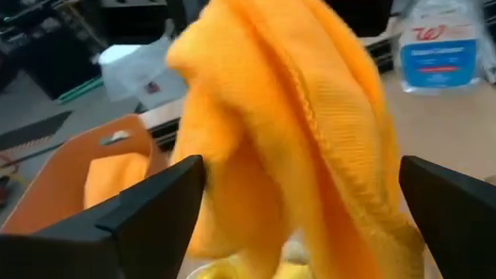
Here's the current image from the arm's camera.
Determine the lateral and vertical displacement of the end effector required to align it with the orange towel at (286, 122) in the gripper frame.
left: 0.006 m; up: 0.021 m
